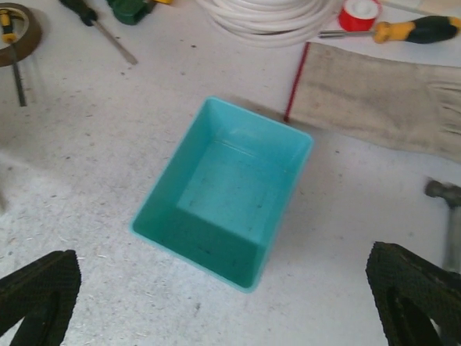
How far in front of the end effector tip, along its axis, is the teal bin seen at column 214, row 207?
1. 0.122 m 2. 0.186 m
2
How far into the scene is the cloth seen at column 397, row 105, counting from the camera?
1. 0.038 m 2. 0.165 m 3. 0.079 m 4. 0.342 m
4
If you want to line up with the cloth seen at column 397, row 105, is it a left or a right move?
1. left 2. right
2
Estimate how far the teal bin sits to the left or right of the gripper tips.
0.005 m left.
